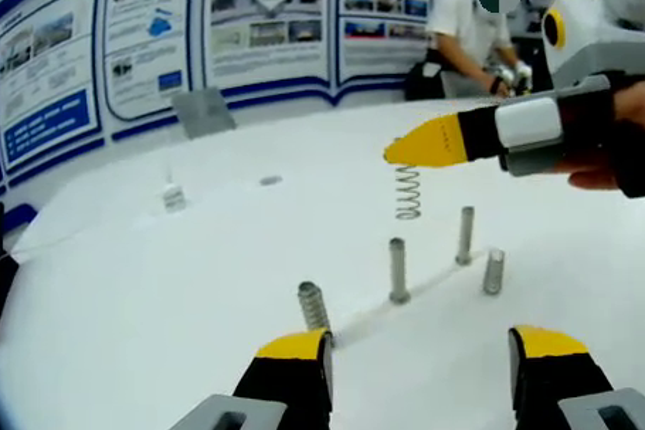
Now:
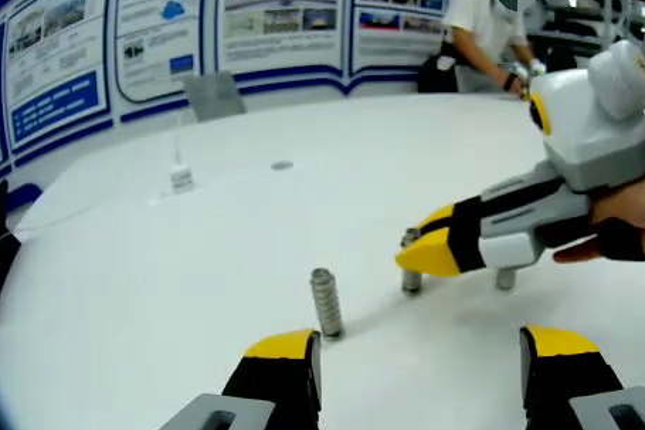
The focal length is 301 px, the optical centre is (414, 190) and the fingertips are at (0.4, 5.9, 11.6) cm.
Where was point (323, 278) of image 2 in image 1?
[310, 291]
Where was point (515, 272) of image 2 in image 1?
[502, 275]
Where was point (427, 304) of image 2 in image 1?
[415, 310]
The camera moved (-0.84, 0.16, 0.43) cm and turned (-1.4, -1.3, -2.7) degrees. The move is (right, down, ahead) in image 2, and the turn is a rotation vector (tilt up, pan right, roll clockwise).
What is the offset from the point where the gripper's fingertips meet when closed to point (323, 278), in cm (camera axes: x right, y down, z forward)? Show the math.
In image 1: (310, 291)
Lens distortion: small
Corrected for the turn = (310, 291) rotated by (1.4, 1.3, 2.7) degrees = (314, 277)
Parallax in x = 314 − 323 = -9 px, too small to triangulate
Depth by eye ≈ 16.5 cm
Right of the camera ≈ -5.3 cm
Down from the camera ≈ 5.1 cm
Offset = (right, down, depth) − fingertips = (-5.3, 5.1, 16.5) − (0.4, 5.9, 11.6) = (-5.7, -0.8, 4.9) cm
Between the fingers? no
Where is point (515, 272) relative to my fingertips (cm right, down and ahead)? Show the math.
In image 1: (502, 275)
Lens distortion: too large to triangulate
Depth by eye ≈ 24.5 cm
Right of the camera ≈ 8.8 cm
Down from the camera ≈ 7.1 cm
Offset = (right, down, depth) − fingertips = (8.8, 7.1, 24.5) − (0.4, 5.9, 11.6) = (8.4, 1.2, 12.9) cm
Between the fingers? no
